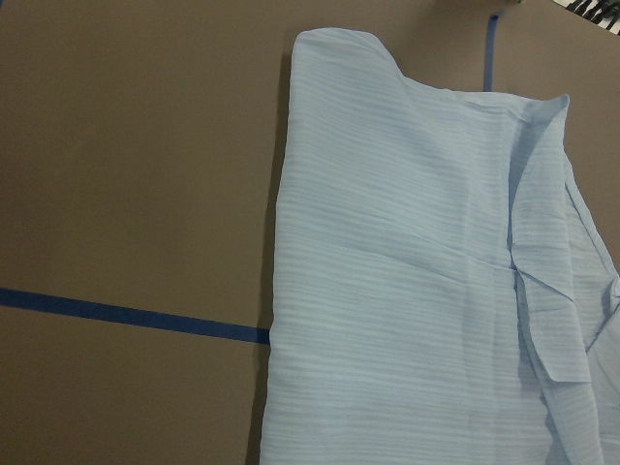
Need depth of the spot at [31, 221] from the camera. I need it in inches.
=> Approximately 10.7 inches.
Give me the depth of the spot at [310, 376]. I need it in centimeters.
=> That's 30.6 centimeters.
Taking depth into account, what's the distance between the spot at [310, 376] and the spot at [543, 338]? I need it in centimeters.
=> Around 21.6 centimeters.
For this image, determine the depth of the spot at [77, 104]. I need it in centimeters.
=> Somewhere near 29.6 centimeters.
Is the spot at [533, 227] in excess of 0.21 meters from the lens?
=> yes
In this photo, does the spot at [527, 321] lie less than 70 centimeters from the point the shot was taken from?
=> yes
